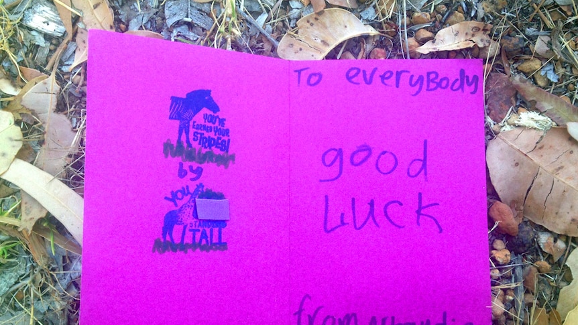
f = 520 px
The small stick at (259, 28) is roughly 0.2 centimeters across.
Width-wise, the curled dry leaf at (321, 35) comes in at 2.2 centimeters.
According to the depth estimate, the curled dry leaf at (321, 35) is 27.5 centimeters from the camera.
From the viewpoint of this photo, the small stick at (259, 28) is 27.4 centimeters away.
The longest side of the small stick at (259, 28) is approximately 2.8 centimeters.
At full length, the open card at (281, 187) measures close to 20.2 centimeters.
